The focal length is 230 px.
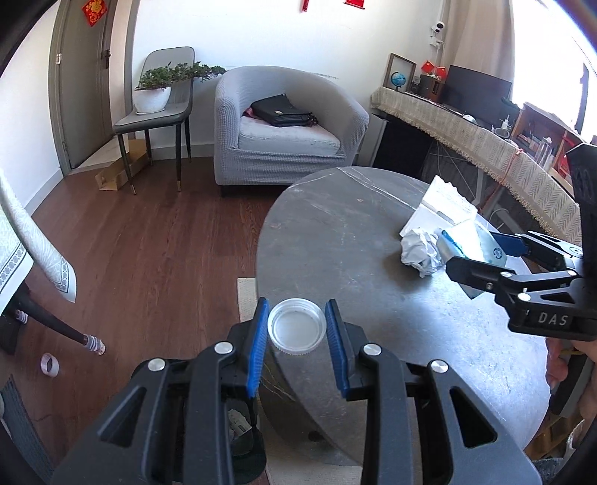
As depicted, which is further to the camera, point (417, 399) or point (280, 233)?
point (280, 233)

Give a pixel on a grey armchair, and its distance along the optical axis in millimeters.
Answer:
[284,131], 969 millimeters

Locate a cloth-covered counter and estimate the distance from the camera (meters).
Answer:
(466, 131), 0.752 meters

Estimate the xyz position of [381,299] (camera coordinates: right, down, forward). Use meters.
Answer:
(0.072, 0.045, 0.182)

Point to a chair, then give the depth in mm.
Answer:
(153, 119), 820 mm

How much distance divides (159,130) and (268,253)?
1.606 m

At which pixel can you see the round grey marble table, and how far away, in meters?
[336,231], 0.236 meters

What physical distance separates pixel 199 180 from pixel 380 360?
1.389 metres

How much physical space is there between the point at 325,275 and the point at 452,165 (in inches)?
65.28

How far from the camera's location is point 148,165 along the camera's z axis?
4.307 ft

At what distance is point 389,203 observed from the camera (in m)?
0.304

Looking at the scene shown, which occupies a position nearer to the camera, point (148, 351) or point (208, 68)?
point (148, 351)

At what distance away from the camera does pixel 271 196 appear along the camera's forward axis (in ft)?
3.970

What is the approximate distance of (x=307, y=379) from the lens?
12.7cm

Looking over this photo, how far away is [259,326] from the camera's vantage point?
0.096 m

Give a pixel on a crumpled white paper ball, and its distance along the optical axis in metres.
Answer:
[420,252], 0.197 metres

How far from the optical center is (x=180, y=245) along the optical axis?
86.2 centimetres

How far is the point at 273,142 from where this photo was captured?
92.0 centimetres

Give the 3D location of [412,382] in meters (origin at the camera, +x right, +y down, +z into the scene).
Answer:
(0.041, 0.048, 0.063)

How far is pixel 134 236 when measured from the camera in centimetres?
84.9

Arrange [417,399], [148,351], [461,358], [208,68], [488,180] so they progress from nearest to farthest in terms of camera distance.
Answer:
[417,399]
[461,358]
[148,351]
[488,180]
[208,68]

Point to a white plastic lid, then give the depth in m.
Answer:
(297,330), 0.116 m

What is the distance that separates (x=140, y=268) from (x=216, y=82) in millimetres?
1179
